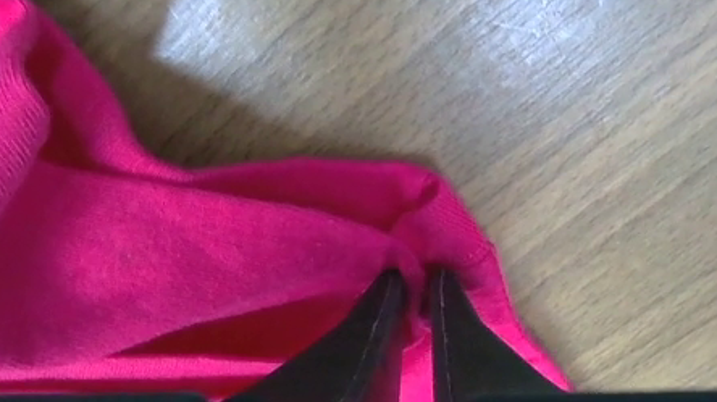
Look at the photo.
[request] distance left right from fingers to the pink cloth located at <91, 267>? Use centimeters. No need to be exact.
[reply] Left 7 centimeters.
